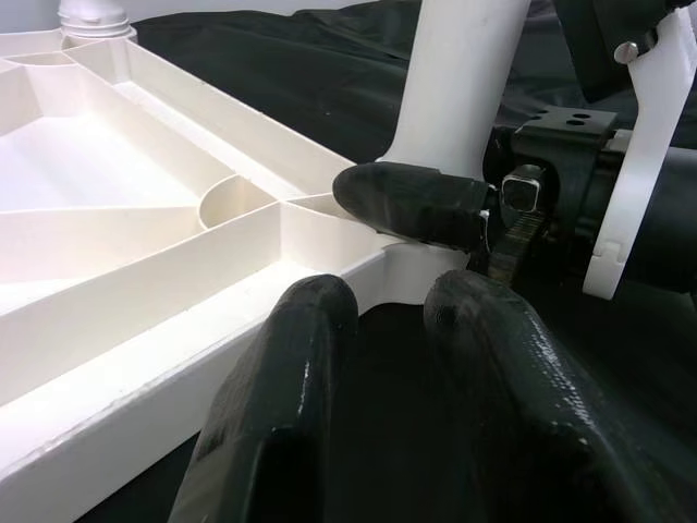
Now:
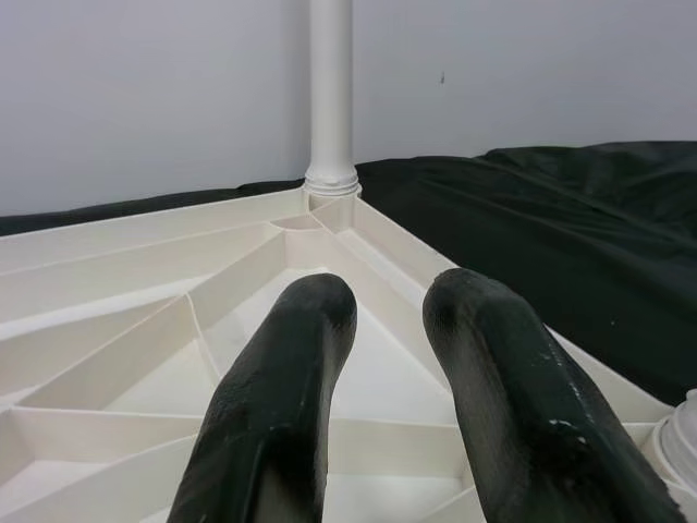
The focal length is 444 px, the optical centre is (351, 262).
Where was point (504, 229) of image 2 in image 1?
[299, 73]
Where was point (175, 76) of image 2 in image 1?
out of view
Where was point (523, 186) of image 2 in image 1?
[323, 37]
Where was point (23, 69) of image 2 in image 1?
out of view
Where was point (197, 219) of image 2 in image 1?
out of view
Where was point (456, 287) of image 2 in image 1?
on the gripper
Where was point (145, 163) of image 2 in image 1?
out of view
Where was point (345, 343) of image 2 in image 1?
on the gripper
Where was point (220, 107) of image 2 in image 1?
out of view
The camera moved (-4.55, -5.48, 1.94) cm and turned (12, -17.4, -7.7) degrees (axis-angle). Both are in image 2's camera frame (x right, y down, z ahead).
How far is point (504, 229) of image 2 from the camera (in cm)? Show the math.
Same point in image 1: (299, 73)
Lens distortion: small
Corrected for the turn = (299, 73) rotated by (-12, 17.4, 7.7) degrees = (453, 177)
Parallax in y = 177 - 229 = -52 px
Pixels from centre = 177 - 262 = -85 px
Depth = (focal length × move down - pixels from centre × move ahead) / parallax = (444 × (-5.48) - (-85) × 1.94) / (-52) = (-2433.12 - (-164.9)) / (-52) = -2268.22 / (-52) = 43.6 cm
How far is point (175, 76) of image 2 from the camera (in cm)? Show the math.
Same point in image 1: out of view, so can't triangulate
Depth by eye ≈ 41.4 cm
